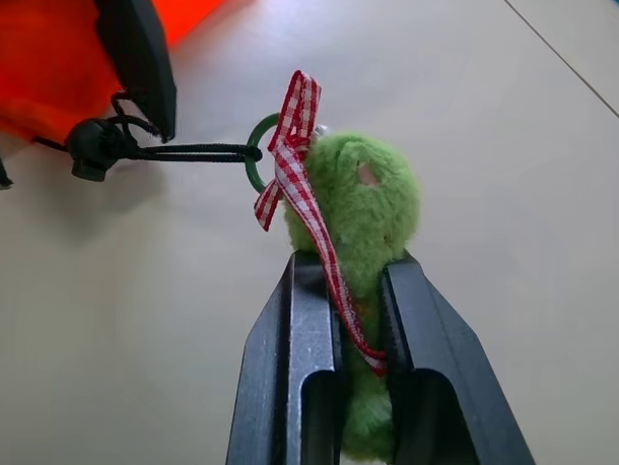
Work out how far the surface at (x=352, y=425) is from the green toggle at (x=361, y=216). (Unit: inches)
approx 1.4 in
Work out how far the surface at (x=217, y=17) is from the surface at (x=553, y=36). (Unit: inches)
approx 9.1 in
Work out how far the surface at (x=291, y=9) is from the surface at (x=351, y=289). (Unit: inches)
approx 8.1 in
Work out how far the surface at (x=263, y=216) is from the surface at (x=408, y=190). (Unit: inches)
approx 1.2 in
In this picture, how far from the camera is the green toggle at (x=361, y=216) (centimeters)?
It's about 7.8 cm away.
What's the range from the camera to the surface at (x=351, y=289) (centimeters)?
About 7.6 cm.
